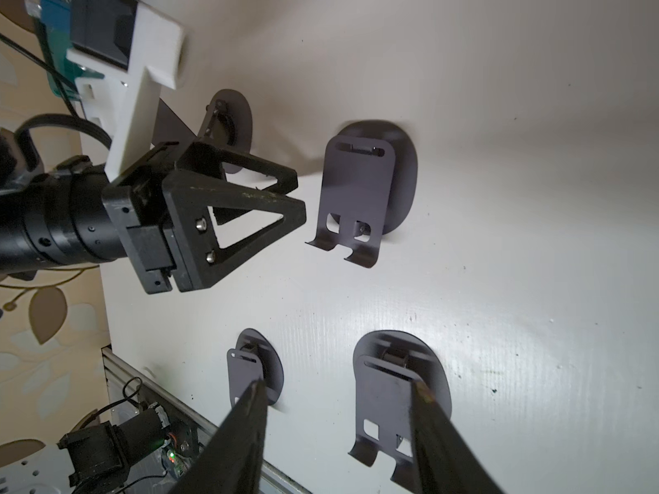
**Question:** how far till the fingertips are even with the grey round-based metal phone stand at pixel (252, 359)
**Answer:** about 0.164m

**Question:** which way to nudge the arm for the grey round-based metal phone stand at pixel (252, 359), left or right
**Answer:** left

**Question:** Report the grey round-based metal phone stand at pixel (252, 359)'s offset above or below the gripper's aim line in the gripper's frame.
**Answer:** 0.165m down

